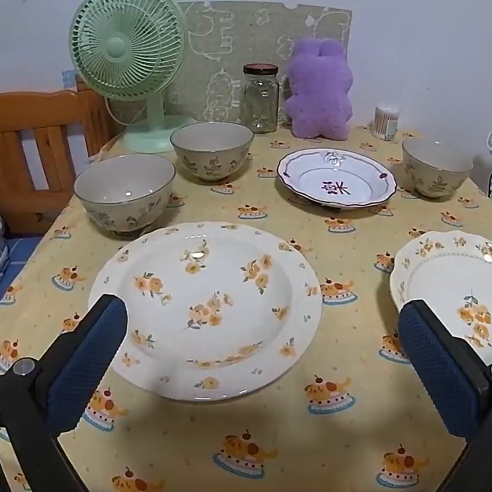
Of the purple plush and the large bowl at column 125, row 191, the one nearer the lens is the large bowl.
The purple plush is roughly 12.5 centimetres across.
